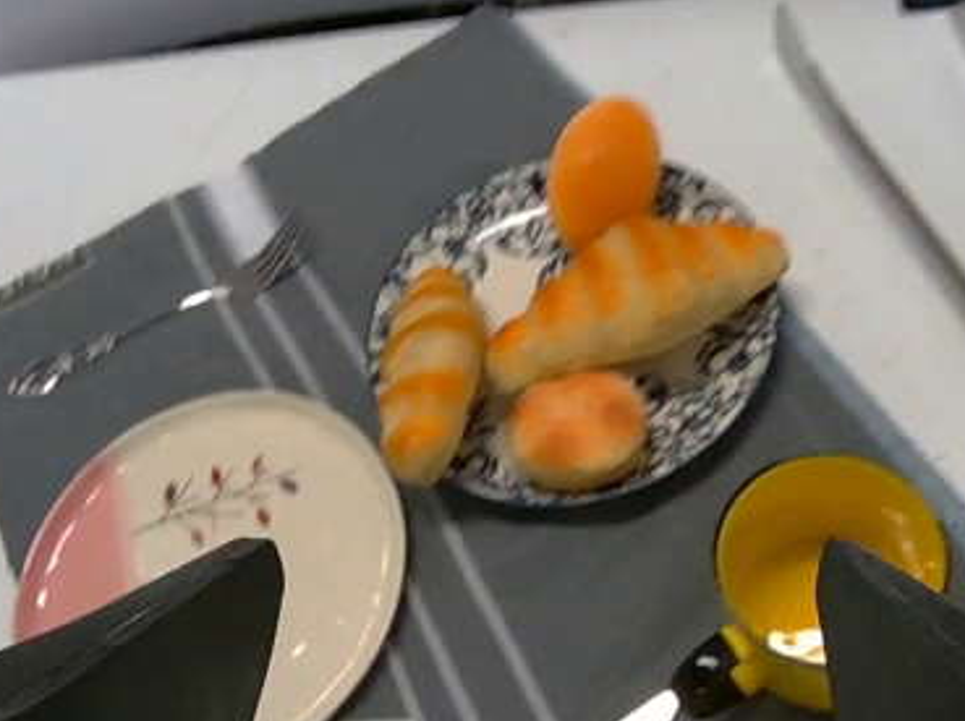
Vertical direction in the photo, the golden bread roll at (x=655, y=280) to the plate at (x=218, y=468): down.
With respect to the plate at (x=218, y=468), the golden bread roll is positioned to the right in the frame.
